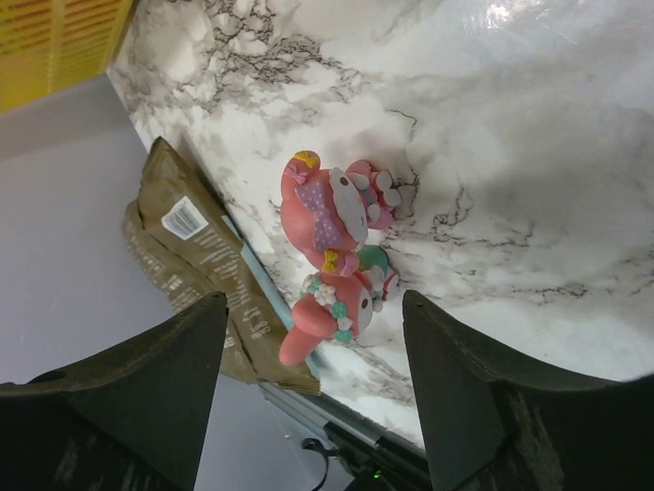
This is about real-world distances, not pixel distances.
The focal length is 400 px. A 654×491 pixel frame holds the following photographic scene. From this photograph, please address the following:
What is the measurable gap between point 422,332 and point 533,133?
0.082 metres

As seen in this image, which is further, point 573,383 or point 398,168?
point 398,168

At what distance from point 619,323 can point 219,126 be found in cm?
28.2

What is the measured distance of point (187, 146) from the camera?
1.243 ft

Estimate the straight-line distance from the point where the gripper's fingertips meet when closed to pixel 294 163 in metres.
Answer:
0.067

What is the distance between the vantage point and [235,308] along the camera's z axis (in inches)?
15.74

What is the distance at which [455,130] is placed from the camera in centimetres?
16.2

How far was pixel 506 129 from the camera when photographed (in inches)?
5.73

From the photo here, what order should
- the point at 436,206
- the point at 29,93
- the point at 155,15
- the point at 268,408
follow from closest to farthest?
the point at 436,206 < the point at 155,15 < the point at 29,93 < the point at 268,408

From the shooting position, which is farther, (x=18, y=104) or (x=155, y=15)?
(x=18, y=104)

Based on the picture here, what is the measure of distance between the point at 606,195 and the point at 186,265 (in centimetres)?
38.4

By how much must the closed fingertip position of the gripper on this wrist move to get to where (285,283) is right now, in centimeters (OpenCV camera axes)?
(-3.4, 1.3, 21.4)

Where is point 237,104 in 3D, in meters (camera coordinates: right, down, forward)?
(-0.063, -0.098, 0.275)

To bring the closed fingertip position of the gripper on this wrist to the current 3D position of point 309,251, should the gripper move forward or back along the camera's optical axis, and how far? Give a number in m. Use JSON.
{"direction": "forward", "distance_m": 0.033}

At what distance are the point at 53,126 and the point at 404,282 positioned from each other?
0.450m

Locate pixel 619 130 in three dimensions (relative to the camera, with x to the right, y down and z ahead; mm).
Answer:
(88, -35, 120)

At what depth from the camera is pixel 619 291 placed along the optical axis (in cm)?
14.3

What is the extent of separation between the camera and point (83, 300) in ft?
1.566

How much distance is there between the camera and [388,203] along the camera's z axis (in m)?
0.196

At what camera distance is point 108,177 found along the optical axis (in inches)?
19.15

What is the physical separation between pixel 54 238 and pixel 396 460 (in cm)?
44.2

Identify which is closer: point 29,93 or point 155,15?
point 155,15

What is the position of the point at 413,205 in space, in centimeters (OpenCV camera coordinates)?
(4.1, -2.1, 19.9)

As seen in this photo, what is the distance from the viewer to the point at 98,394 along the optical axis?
0.066 m

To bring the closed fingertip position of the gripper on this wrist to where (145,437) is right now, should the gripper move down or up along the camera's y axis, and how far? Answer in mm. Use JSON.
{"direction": "down", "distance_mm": 20}

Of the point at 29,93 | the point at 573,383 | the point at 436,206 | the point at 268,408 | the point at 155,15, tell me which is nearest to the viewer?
the point at 573,383
